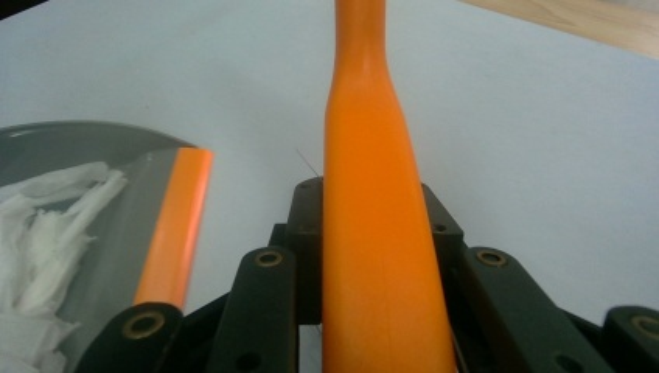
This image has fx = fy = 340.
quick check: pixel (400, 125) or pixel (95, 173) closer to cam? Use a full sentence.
Between pixel (95, 173) and pixel (400, 125), the nearer to the camera turns out to be pixel (400, 125).

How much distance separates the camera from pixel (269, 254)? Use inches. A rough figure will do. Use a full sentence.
In this image, the depth of pixel (269, 254) is roughly 3 in.

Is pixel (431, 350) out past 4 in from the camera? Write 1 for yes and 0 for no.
0

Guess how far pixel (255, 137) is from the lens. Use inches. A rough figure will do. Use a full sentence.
Pixel (255, 137) is at a depth of 7 in.

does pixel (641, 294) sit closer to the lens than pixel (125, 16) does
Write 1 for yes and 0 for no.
1

